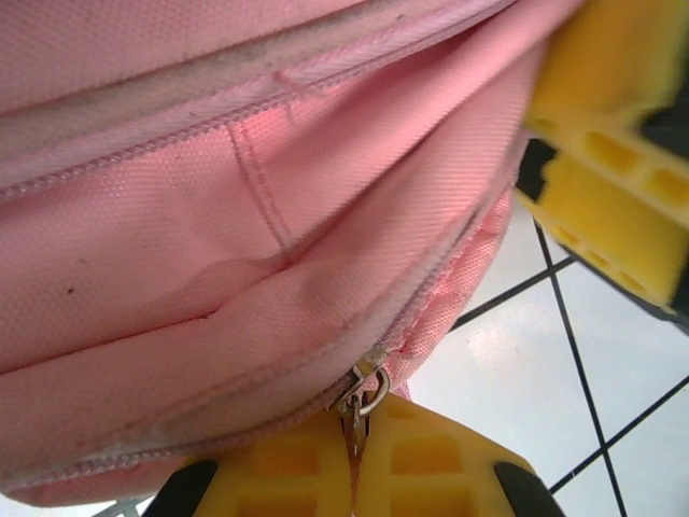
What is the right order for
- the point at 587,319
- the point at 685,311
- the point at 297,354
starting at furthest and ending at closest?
the point at 587,319, the point at 685,311, the point at 297,354

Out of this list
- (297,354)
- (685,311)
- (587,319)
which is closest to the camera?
(297,354)

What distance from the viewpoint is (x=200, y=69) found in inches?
2.10

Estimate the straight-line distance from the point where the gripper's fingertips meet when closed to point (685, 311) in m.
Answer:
0.096

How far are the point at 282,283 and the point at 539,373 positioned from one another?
0.178m

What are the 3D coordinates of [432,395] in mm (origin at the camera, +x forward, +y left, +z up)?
(180, -38, -57)

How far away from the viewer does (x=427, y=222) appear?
70 millimetres

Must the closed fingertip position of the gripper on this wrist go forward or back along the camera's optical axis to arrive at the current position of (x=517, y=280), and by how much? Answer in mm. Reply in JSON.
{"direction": "forward", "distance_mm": 104}

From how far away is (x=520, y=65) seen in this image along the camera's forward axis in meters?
0.076

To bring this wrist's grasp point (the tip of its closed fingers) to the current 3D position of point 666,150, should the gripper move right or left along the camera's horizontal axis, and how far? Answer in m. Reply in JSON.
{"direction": "right", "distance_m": 0.048}

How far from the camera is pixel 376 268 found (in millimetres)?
67

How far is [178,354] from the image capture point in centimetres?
6.1

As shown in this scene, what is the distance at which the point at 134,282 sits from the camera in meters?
0.062

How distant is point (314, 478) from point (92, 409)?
32 millimetres

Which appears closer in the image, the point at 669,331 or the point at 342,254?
the point at 342,254

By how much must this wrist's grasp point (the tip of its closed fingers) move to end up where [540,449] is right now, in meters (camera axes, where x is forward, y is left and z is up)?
(0.110, -0.094, -0.057)

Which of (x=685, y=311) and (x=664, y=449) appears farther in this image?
(x=664, y=449)

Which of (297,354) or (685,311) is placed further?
(685,311)

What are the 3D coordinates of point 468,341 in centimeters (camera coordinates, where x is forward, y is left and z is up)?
(18.7, -5.6, -3.6)

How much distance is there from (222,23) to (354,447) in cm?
6.4

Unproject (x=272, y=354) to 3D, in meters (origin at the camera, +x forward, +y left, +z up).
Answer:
(0.062, 0.010, -0.014)

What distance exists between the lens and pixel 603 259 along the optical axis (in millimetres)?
128

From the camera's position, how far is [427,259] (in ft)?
0.231

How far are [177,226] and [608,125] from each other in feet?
0.236

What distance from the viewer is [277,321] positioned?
0.063 metres
